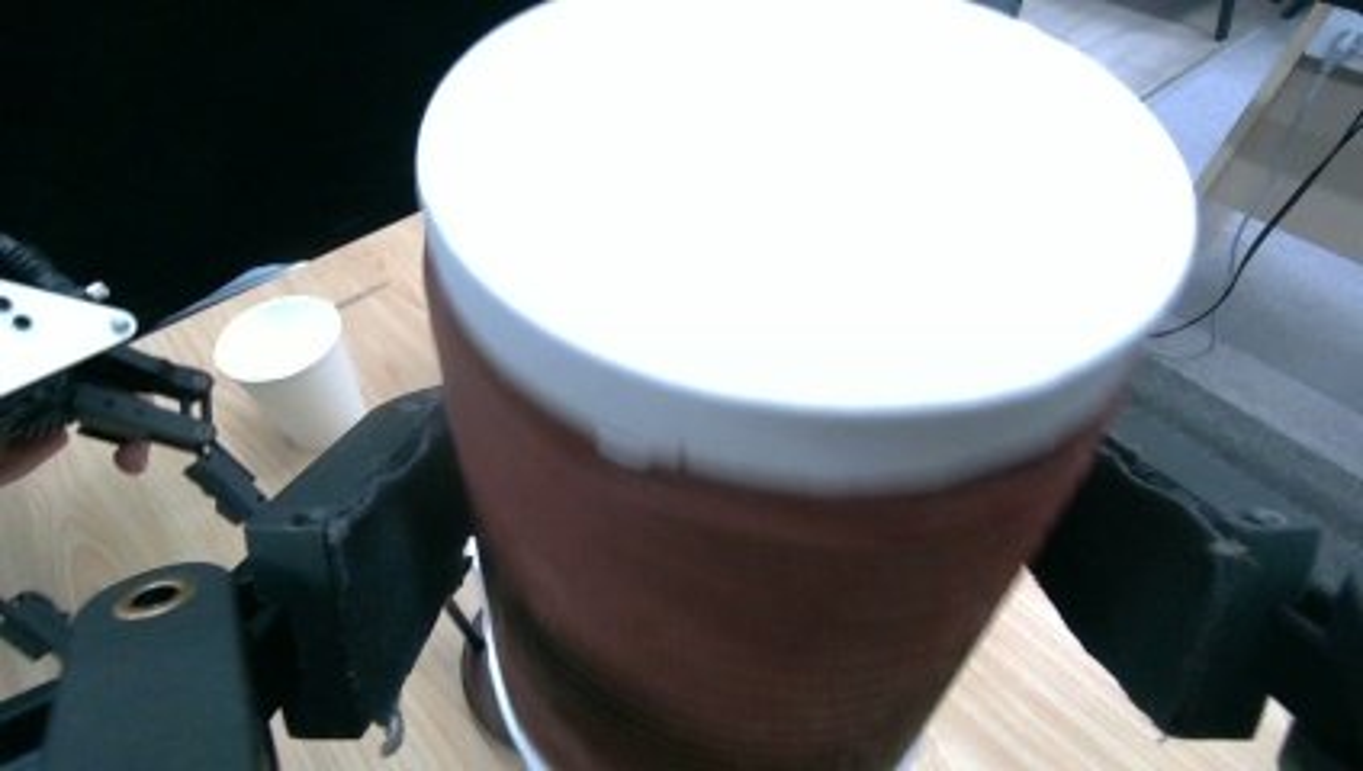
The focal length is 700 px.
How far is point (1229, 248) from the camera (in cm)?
156.8
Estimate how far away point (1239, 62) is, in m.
2.08
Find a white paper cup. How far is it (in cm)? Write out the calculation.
Location: (319, 406)
Endpoints: (261, 405), (338, 324)
Apparent size = √((338 − 261)² + (405 − 324)²) = 112 px
True size ≈ 7.0 cm
Depth = focal length × true size / apparent size = 700 × 7.0 / 112 = 43.8 cm
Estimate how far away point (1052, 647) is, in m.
0.41
